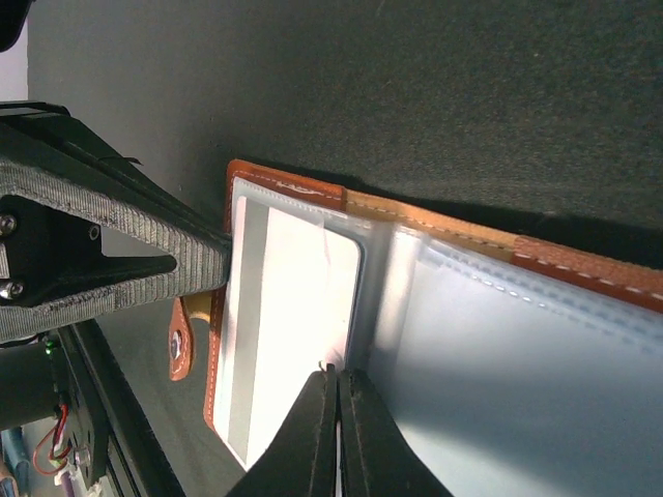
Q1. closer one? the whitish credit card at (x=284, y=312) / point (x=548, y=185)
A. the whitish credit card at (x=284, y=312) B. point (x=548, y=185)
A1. B

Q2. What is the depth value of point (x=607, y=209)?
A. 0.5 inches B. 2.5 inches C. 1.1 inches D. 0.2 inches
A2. B

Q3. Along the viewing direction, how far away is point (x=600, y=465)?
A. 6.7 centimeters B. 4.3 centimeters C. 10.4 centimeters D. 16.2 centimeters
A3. A

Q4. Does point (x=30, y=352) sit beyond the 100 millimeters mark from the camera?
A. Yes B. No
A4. A

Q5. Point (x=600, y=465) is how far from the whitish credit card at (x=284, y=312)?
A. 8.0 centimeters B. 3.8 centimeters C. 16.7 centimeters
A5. A

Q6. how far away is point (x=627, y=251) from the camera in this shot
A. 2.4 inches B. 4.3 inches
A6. A

